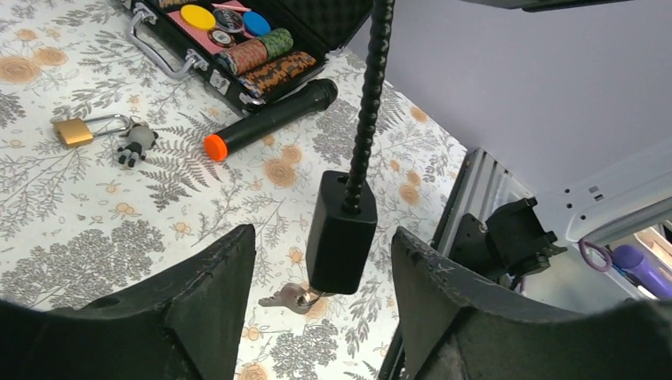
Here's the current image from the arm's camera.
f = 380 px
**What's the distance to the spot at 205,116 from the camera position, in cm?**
The camera's distance to the spot at 205,116 comes out to 49.7 cm.

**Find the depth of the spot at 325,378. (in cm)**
The estimated depth of the spot at 325,378 from the camera is 39.3 cm.

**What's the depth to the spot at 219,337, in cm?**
In this image, the depth of the spot at 219,337 is roughly 10.0 cm.

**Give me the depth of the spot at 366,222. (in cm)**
From where the picture was taken, the spot at 366,222 is about 13.1 cm away.

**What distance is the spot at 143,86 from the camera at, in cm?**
Relative to the camera, the spot at 143,86 sits at a depth of 47.4 cm.

